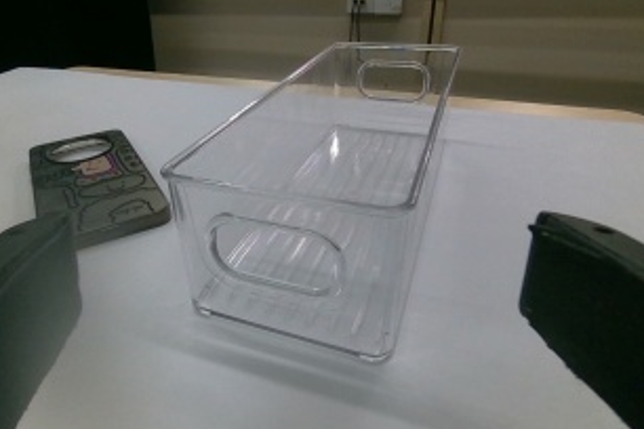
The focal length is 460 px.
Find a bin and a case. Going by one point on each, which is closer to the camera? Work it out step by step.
Bin: pixel (318, 198), depth ≈ 15.5 cm
Case: pixel (97, 186), depth ≈ 31.0 cm
Compare the depths: 15.5 < 31.0
Closer to the camera: bin
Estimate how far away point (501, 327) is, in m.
0.194
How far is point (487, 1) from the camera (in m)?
1.312
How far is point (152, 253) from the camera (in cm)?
25.8
